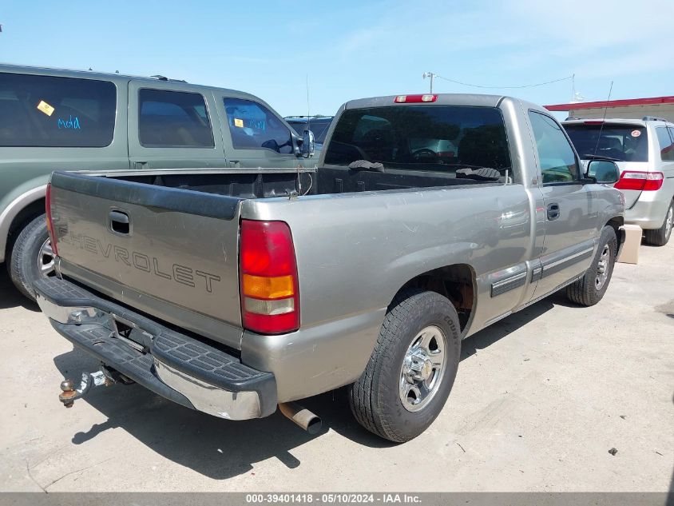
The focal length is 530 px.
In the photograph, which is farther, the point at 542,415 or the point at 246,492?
the point at 542,415

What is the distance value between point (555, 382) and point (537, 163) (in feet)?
5.02

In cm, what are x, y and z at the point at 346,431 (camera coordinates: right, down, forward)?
(6, 102, 306)

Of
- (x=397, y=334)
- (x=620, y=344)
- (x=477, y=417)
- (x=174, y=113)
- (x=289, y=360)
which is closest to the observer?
(x=289, y=360)

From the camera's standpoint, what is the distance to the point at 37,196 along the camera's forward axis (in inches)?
175

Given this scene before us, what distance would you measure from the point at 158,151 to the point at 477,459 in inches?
162

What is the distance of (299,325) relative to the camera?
2.19m

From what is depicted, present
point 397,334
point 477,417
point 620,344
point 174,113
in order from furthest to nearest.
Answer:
point 174,113
point 620,344
point 477,417
point 397,334

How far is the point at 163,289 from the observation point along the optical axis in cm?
252

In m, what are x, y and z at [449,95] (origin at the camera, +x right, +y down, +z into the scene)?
(0.83, -1.15, 3.90)

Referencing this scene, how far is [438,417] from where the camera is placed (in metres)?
3.23

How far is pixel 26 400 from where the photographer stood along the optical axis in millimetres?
3294

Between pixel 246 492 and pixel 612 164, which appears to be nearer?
pixel 246 492

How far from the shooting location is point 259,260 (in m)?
2.08

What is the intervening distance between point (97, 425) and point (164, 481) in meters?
0.72

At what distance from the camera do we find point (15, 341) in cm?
413

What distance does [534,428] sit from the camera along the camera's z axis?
3.13 metres

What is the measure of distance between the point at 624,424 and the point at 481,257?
133 centimetres

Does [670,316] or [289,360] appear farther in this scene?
[670,316]

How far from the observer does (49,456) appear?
2763mm

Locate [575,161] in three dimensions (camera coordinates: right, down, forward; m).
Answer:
(1.97, -0.76, 4.41)

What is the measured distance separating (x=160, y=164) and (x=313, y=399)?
3.10 meters

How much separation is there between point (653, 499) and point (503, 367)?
1.43 metres
